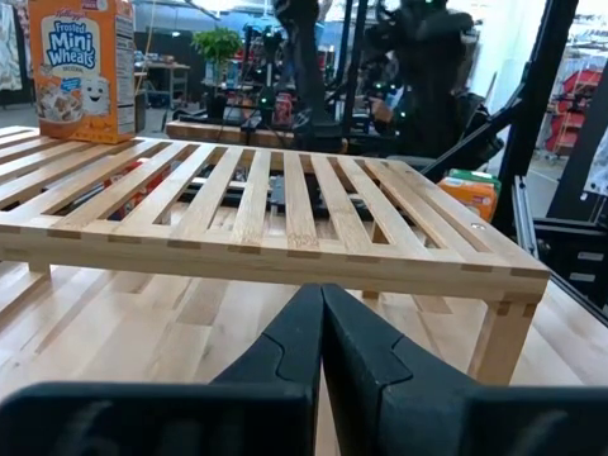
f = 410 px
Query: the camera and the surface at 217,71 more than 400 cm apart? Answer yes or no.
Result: No.
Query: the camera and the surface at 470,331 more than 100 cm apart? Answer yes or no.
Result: No.
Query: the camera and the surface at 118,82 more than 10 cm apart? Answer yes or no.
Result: Yes.
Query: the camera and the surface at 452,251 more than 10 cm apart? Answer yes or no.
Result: Yes.
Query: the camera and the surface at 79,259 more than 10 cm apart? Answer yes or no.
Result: Yes.
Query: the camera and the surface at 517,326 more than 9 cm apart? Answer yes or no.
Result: Yes.
